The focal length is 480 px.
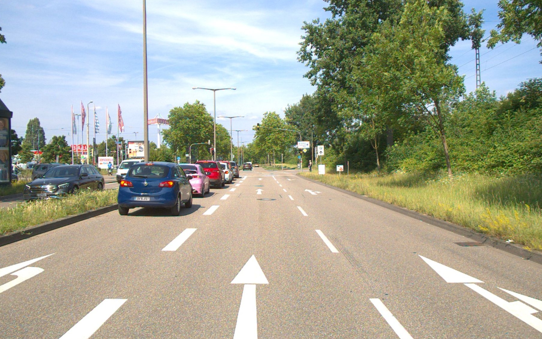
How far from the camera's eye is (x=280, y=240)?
378 inches

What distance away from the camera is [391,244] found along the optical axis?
30.3 feet

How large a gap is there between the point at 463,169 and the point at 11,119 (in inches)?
987

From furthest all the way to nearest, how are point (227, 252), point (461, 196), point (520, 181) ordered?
point (520, 181) → point (461, 196) → point (227, 252)

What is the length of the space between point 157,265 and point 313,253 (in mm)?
2634

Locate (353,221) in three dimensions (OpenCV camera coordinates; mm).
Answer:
(2167, 1311, 12736)

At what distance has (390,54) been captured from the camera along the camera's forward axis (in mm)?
20803

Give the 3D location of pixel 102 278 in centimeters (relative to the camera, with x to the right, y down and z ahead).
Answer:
(-219, 134, 630)

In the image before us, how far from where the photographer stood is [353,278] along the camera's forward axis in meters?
6.57

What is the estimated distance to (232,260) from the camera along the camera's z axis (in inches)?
300

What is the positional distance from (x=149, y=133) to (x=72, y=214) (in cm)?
1173

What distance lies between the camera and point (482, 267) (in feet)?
23.5

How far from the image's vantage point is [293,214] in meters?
14.4

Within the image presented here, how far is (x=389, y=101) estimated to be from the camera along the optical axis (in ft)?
71.3

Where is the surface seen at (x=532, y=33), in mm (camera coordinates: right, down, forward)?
(4898, -2429, 8996)

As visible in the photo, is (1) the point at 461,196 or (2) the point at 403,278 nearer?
(2) the point at 403,278

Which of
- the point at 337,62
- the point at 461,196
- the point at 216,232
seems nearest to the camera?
the point at 216,232

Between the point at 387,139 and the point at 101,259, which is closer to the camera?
the point at 101,259

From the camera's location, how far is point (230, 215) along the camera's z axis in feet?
46.0

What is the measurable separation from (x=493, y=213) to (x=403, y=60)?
39.7ft

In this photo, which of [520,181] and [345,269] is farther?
[520,181]

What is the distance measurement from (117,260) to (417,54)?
16.8 metres

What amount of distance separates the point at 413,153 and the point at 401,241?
2669cm
